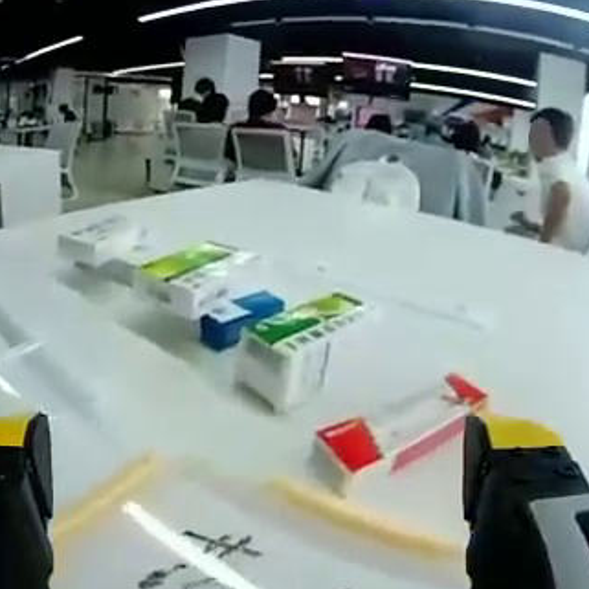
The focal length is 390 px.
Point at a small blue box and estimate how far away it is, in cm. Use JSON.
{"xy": [221, 327], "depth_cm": 33.8}
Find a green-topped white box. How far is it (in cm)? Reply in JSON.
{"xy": [281, 364], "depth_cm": 25.7}
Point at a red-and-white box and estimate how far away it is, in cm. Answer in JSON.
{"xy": [408, 428], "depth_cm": 22.4}
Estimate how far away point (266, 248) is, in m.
0.627
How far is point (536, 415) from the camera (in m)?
0.251
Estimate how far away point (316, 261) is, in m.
0.585
